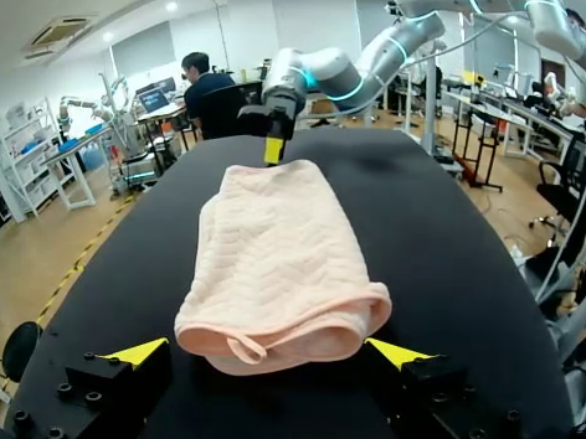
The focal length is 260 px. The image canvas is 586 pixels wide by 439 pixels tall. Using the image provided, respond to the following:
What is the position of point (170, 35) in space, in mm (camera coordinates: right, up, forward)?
(-2142, 3590, 3682)

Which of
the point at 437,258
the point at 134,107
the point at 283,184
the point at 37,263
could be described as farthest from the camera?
the point at 134,107

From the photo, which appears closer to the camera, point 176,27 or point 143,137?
point 143,137

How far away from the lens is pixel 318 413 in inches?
6.67

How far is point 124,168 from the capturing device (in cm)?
221.3

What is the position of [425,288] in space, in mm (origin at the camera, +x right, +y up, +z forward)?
(154, -75, 269)

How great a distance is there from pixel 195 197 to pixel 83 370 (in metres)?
0.454

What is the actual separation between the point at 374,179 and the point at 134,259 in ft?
1.444

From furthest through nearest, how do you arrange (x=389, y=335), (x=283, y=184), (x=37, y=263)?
(x=37, y=263), (x=283, y=184), (x=389, y=335)

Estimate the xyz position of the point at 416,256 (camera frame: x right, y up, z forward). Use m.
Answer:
(0.161, -0.044, 0.312)

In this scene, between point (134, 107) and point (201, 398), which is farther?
point (134, 107)

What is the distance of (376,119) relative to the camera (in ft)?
11.249

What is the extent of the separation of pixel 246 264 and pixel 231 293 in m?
0.042

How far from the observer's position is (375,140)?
67.4 cm

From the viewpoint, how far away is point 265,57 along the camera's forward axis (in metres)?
4.141

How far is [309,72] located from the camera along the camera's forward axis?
497mm

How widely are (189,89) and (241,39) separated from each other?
3313 millimetres

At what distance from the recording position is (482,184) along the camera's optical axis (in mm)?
2031

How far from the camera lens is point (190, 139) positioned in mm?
2845

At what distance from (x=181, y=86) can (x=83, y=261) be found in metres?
3.812

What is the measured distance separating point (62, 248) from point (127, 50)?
170.03 inches

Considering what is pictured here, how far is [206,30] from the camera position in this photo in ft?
12.306

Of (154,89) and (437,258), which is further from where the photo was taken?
(154,89)
